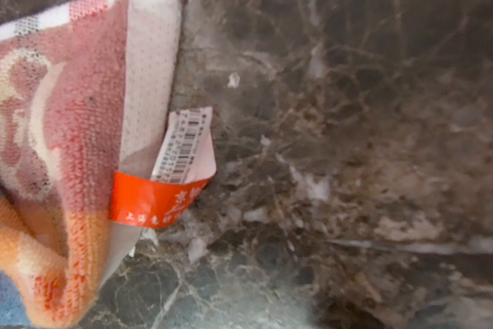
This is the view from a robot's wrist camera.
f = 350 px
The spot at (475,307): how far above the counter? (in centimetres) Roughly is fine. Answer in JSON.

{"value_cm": 0}

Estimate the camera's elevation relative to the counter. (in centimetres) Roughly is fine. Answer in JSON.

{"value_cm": 10}

